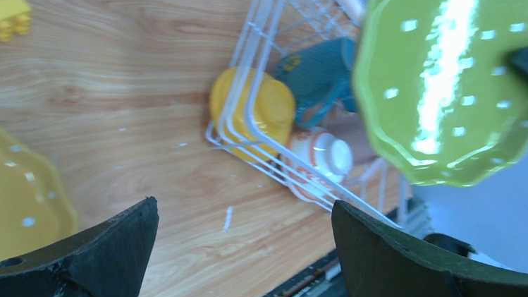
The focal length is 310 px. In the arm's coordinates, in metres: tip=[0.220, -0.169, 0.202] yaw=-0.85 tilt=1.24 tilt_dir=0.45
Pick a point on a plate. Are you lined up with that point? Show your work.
Plate: at (450, 108)
Where the gripper would land if lowered straight down: (120, 224)
Error right in the picture ≈ 0.178 m
Error up in the picture ≈ 0.089 m
Picture right, in the arm's axes = (cos(yaw), sin(yaw)) = (cos(-0.85), sin(-0.85)) = (0.660, -0.751)
Picture up, in the arm's axes = (-sin(yaw), cos(yaw)) = (0.751, 0.660)
Move = error right · picture right + error up · picture up = 0.178 · (0.660, -0.751) + 0.089 · (0.751, 0.660) = (0.184, -0.075) m
Target = tip + move = (0.220, -0.169) + (0.184, -0.075) = (0.404, -0.244) m
Distance to move = √(0.184² + (-0.075)²) = 0.199 m
Lined up (within 0.02 m)? 0.199 ≥ 0.02, so no
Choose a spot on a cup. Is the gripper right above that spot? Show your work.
Cup: at (323, 151)
Where the gripper would land if lowered straight down: (120, 224)
Error right in the picture ≈ 0.225 m
Error up in the picture ≈ 0.102 m
Picture right, in the arm's axes = (cos(yaw), sin(yaw)) = (cos(-0.85), sin(-0.85)) = (0.660, -0.751)
Picture up, in the arm's axes = (-sin(yaw), cos(yaw)) = (0.751, 0.660)
Move = error right · picture right + error up · picture up = 0.225 · (0.660, -0.751) + 0.102 · (0.751, 0.660) = (0.225, -0.102) m
Target = tip + move = (0.220, -0.169) + (0.225, -0.102) = (0.445, -0.271) m
Distance to move = √(0.225² + (-0.102)²) = 0.247 m
Lined up (within 0.02 m)? 0.247 ≥ 0.02, so no
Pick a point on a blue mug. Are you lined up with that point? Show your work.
Blue mug: at (313, 70)
Where the gripper would land if lowered straight down: (120, 224)
Error right in the picture ≈ 0.190 m
Error up in the picture ≈ 0.199 m
Picture right, in the arm's axes = (cos(yaw), sin(yaw)) = (cos(-0.85), sin(-0.85)) = (0.660, -0.751)
Picture up, in the arm's axes = (-sin(yaw), cos(yaw)) = (0.751, 0.660)
Move = error right · picture right + error up · picture up = 0.190 · (0.660, -0.751) + 0.199 · (0.751, 0.660) = (0.275, -0.011) m
Target = tip + move = (0.220, -0.169) + (0.275, -0.011) = (0.495, -0.180) m
Distance to move = √(0.275² + (-0.011)²) = 0.275 m
Lined up (within 0.02 m)? 0.275 ≥ 0.02, so no
